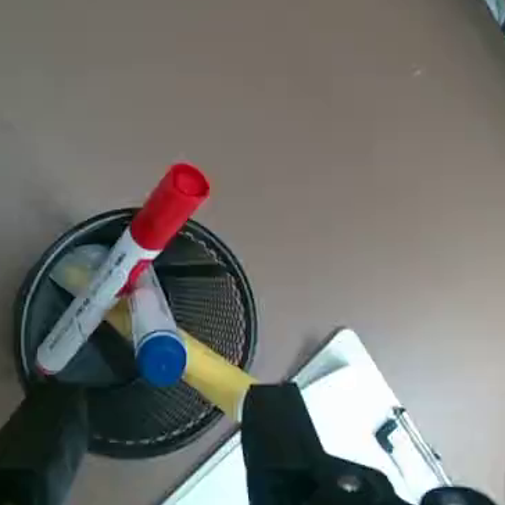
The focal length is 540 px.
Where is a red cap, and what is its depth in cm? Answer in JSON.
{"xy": [185, 186], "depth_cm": 16.9}
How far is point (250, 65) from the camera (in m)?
0.330
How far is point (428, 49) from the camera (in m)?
0.387
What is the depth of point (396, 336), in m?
0.355
